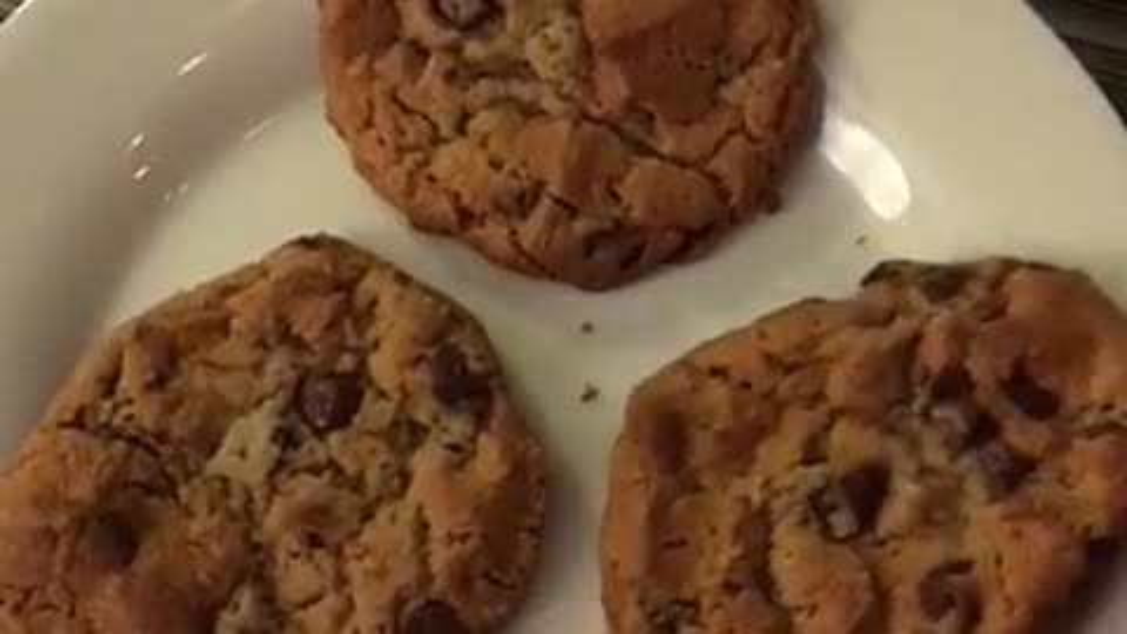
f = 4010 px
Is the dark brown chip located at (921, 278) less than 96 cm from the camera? Yes.
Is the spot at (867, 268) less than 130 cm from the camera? Yes.
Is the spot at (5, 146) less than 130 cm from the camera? Yes.
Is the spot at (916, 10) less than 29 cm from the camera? No.
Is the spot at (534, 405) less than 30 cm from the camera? No.
